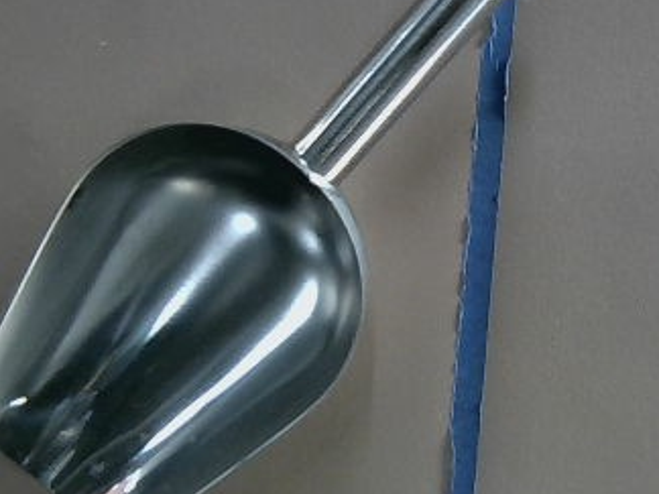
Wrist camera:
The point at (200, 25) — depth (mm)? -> 328 mm
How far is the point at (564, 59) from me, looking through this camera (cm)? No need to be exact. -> 31 cm
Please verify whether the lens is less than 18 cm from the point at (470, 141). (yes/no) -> No
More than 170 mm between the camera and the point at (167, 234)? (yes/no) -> Yes
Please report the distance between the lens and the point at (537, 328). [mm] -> 313 mm
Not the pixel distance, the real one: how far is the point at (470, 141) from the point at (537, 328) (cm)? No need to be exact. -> 7 cm
